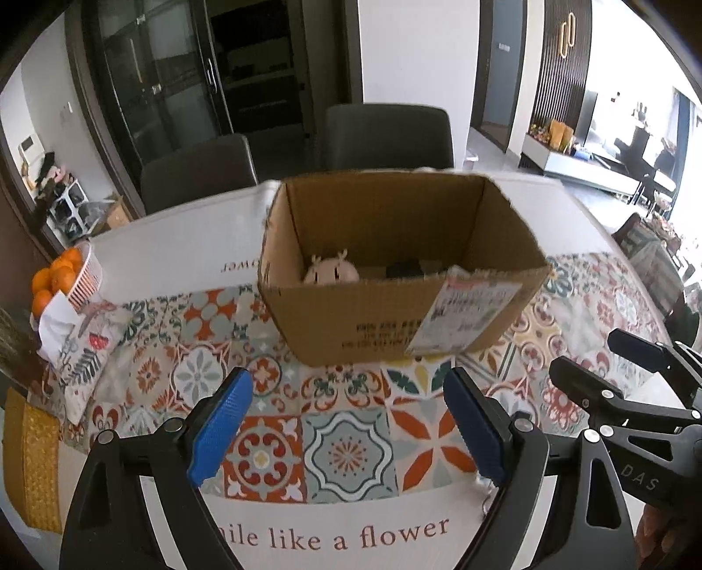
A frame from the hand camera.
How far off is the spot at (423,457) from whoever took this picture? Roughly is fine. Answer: about 9 inches
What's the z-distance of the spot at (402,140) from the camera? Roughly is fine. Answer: about 26 inches
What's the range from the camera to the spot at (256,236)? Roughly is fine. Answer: about 18 inches
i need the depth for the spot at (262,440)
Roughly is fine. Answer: about 10 inches
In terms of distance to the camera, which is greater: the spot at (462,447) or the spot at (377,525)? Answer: the spot at (462,447)
